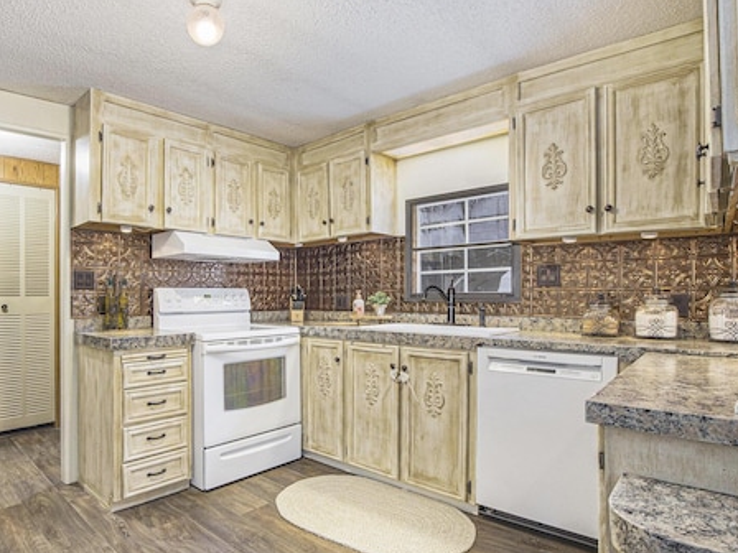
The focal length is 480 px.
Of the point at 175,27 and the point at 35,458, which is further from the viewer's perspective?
the point at 35,458

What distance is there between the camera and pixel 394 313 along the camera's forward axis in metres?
3.67

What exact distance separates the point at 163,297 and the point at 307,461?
1522mm

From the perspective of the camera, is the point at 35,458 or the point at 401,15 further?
the point at 35,458

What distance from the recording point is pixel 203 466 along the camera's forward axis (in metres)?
2.69

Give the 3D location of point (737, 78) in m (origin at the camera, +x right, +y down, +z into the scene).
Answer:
(0.70, -0.38, 1.05)

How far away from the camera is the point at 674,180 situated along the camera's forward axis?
7.84 ft

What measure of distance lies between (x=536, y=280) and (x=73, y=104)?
10.1 ft

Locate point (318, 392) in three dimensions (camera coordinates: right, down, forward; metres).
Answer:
(-0.35, 0.80, 3.23)

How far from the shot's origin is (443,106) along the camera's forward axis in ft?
10.1

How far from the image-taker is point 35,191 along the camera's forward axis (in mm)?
3835

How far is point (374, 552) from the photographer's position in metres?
2.10

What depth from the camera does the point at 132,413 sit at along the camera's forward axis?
2.49 metres

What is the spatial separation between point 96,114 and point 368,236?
1952mm

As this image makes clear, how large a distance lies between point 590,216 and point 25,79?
10.2 ft

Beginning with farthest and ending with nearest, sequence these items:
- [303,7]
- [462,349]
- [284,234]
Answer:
[284,234] → [462,349] → [303,7]

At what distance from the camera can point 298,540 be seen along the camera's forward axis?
2.18m

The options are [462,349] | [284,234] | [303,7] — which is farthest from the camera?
[284,234]

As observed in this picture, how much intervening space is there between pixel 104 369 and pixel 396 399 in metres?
1.68

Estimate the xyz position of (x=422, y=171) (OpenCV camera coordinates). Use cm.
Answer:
(37, -75, 362)

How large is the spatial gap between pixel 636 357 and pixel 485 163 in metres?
1.66

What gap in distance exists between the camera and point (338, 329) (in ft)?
10.2
